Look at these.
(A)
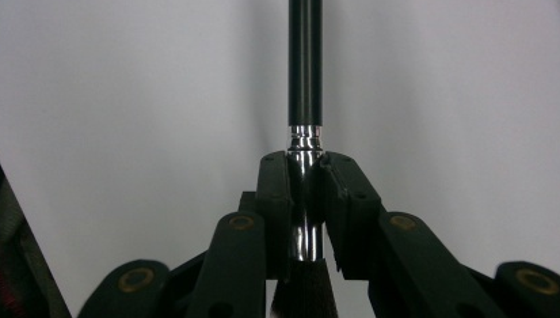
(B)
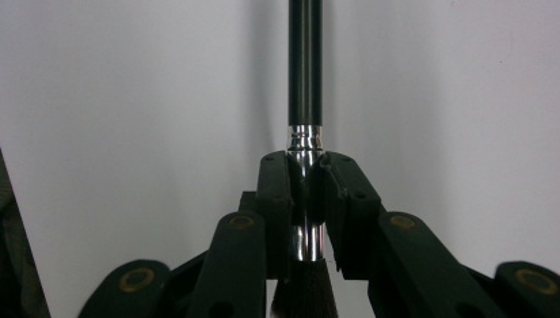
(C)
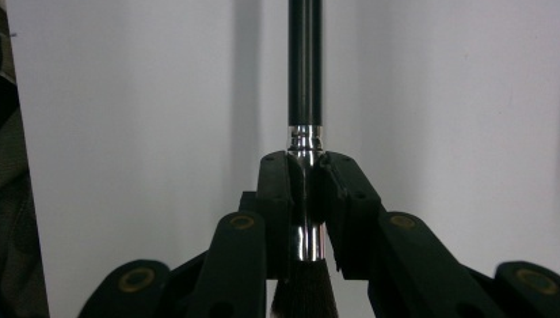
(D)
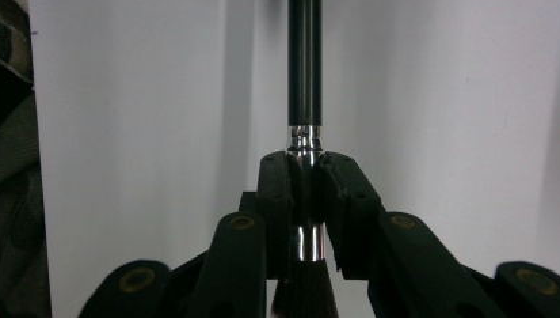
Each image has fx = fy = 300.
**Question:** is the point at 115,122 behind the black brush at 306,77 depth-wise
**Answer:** yes

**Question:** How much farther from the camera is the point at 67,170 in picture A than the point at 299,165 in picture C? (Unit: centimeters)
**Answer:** 5.2 centimetres

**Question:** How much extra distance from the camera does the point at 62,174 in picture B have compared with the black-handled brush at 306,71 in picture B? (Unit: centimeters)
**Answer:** about 4.9 centimetres

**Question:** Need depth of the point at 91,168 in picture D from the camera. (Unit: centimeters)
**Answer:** about 13.5 centimetres

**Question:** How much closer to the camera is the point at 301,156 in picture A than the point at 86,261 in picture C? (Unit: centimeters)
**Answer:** 5.3 centimetres

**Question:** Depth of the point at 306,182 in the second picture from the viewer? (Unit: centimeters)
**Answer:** about 8.7 centimetres

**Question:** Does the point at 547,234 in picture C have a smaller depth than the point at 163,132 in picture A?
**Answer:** no

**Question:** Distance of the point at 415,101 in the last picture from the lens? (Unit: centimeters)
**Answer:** about 16.1 centimetres

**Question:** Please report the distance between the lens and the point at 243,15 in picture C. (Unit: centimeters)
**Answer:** about 13.7 centimetres

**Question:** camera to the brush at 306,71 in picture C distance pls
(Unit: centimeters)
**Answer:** about 8.5 centimetres

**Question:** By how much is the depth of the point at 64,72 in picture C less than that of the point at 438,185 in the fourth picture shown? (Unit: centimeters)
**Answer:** 4.1 centimetres

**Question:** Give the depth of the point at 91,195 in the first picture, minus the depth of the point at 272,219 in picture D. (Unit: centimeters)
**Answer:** 7.1 centimetres

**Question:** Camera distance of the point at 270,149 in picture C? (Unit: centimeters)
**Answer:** about 14.5 centimetres

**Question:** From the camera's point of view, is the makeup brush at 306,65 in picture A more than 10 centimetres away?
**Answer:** no

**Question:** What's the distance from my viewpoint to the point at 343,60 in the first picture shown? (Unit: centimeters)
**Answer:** about 14.1 centimetres

